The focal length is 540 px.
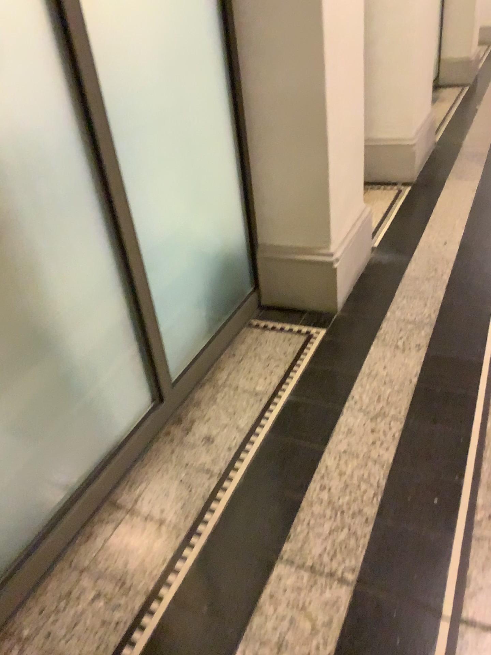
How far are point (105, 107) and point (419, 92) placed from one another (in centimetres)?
296

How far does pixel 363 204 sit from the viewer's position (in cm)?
310

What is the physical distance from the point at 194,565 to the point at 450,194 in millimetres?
2983

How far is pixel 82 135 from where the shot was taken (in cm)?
138

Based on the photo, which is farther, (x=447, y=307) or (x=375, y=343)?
(x=447, y=307)

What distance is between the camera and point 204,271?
207 cm

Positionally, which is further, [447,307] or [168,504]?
[447,307]

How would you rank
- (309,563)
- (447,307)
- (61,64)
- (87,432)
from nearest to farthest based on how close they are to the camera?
(61,64)
(309,563)
(87,432)
(447,307)

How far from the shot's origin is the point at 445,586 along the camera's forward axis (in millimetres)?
1287

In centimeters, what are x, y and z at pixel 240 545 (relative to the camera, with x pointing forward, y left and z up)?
(145, 1, -60)

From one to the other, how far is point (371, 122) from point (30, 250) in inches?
115

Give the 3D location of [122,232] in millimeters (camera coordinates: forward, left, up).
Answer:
(1555, 351, 253)

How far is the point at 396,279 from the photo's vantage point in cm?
263

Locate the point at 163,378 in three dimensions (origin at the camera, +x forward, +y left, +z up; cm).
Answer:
(185, 28, -20)

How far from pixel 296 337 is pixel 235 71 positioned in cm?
107

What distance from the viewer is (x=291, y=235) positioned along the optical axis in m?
2.28

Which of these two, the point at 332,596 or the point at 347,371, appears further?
the point at 347,371

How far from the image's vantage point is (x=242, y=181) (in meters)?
2.24

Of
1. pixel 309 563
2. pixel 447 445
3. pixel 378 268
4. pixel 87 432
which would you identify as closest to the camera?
pixel 309 563

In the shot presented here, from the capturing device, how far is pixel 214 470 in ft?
5.54

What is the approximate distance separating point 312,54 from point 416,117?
2113mm

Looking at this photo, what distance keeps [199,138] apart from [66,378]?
3.27ft

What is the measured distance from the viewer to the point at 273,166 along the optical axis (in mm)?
2164
